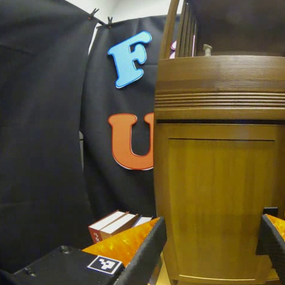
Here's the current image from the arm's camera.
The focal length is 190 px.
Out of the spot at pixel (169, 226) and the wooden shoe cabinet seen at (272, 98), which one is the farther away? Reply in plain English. The spot at pixel (169, 226) is more distant.
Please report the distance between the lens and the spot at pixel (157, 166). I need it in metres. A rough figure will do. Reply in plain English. I'd say 0.38 m.
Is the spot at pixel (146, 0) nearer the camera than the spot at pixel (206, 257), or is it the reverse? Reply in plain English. The spot at pixel (206, 257), by the look of it.
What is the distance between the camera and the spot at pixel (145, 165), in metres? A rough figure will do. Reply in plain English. Maybe 0.86 m.
